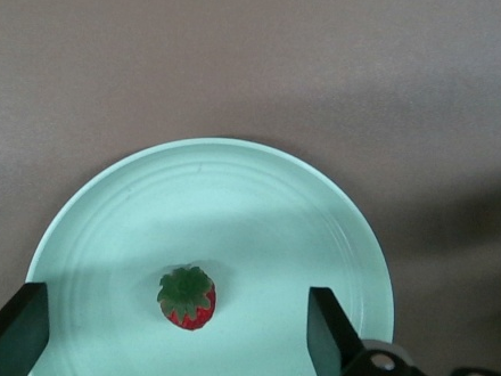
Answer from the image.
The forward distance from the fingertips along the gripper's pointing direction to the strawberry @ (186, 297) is 6.3 centimetres.
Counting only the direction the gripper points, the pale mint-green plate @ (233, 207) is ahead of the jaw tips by 9.0 centimetres.
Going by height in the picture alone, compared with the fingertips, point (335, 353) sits lower.
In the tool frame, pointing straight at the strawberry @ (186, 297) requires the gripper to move down.
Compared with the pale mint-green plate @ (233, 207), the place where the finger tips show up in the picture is lower.
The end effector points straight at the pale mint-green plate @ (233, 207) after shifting 2.6 centimetres right and 1.8 centimetres up.
